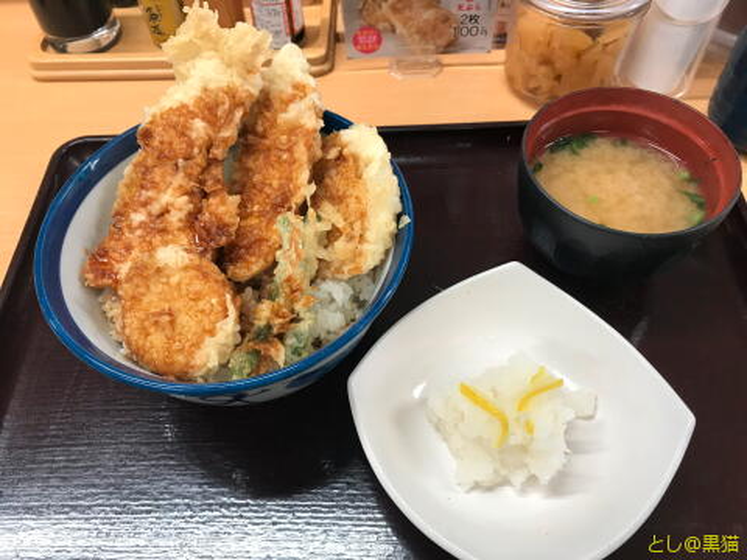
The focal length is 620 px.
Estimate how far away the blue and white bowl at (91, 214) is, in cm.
27.6
